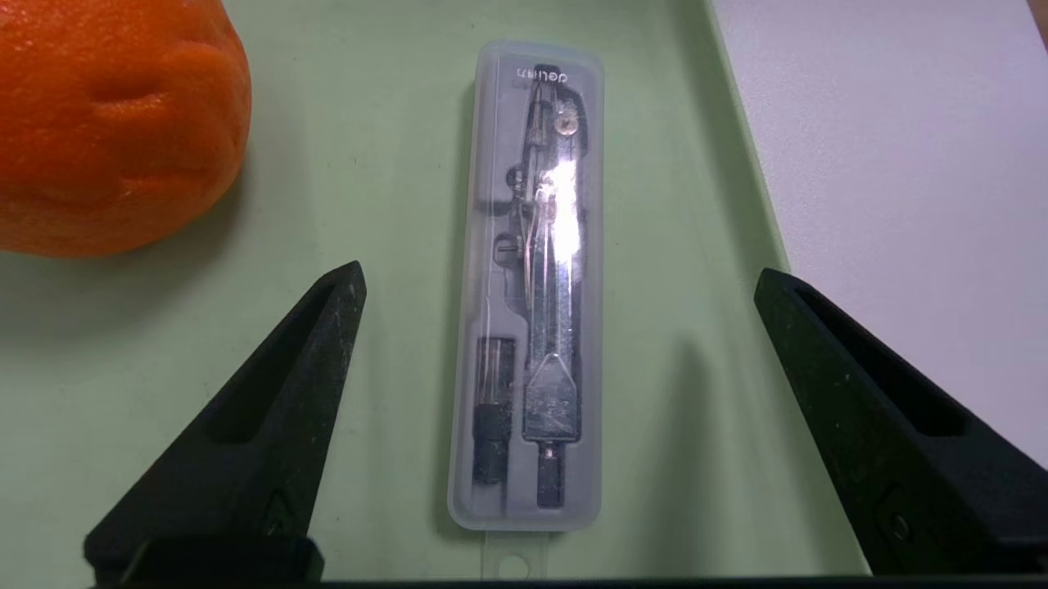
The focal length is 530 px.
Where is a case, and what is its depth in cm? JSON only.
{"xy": [526, 440], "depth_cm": 12.5}
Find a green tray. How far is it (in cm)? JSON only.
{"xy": [133, 328], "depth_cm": 13.2}
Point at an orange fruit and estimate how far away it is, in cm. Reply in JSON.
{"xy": [125, 80], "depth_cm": 8.5}
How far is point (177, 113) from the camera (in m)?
0.095
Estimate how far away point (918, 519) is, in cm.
7.4
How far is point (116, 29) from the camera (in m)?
0.083
